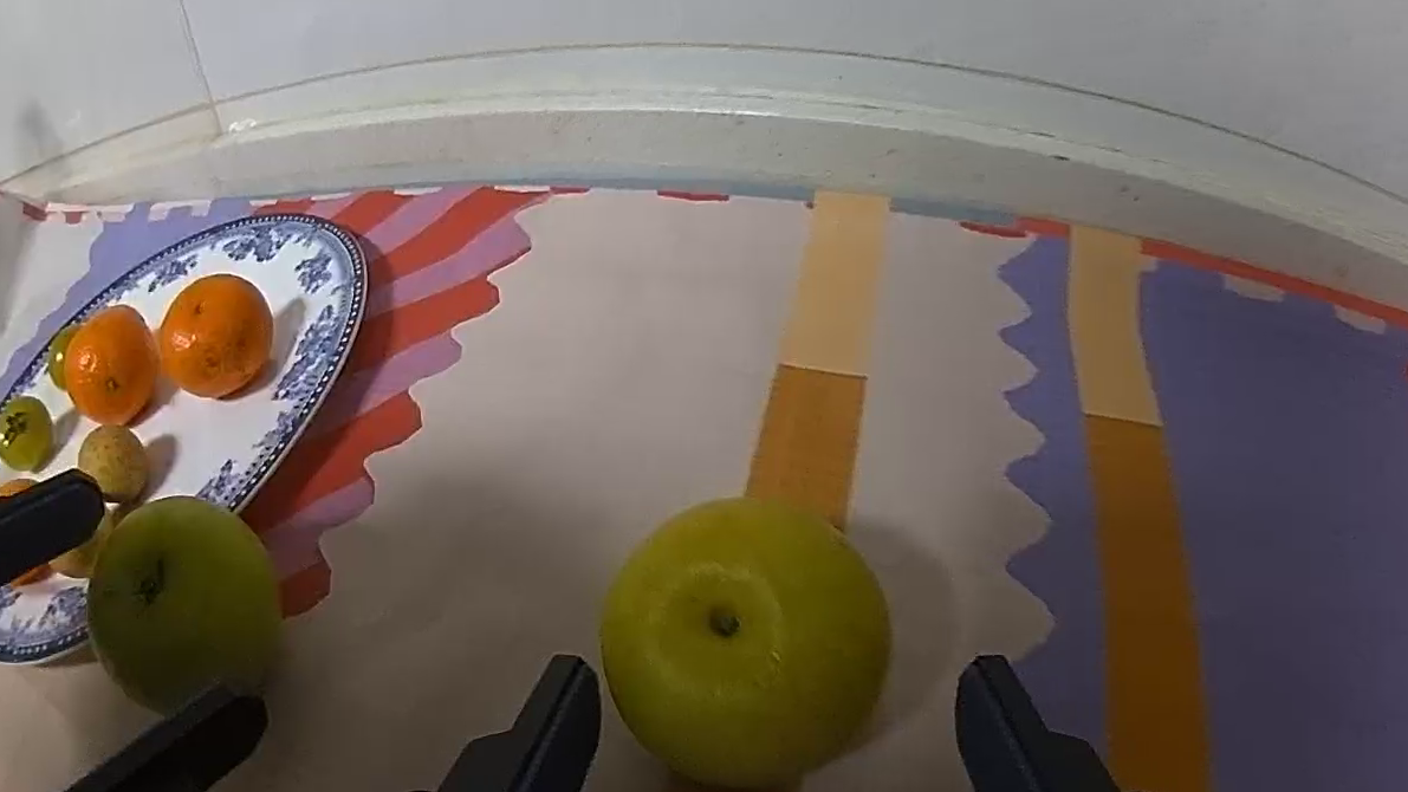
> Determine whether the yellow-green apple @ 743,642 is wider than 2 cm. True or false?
True.
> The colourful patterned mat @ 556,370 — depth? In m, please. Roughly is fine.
Approximately 0.20 m.
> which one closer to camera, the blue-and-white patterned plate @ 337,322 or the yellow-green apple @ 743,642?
The yellow-green apple.
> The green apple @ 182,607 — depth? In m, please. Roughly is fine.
Approximately 0.11 m.
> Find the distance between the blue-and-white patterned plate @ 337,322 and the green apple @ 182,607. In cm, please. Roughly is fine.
Approximately 12 cm.
